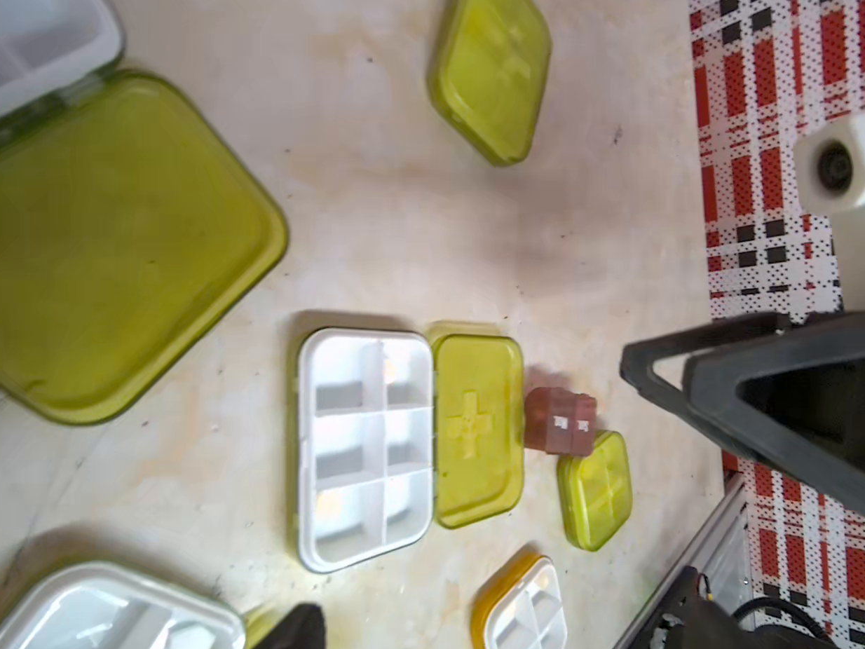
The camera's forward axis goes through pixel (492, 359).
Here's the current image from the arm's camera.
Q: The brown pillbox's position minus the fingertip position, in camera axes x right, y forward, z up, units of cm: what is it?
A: (3.8, 20.8, 1.8)
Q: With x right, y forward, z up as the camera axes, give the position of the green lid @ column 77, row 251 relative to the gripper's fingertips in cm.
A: (-13.2, 5.2, 8.2)
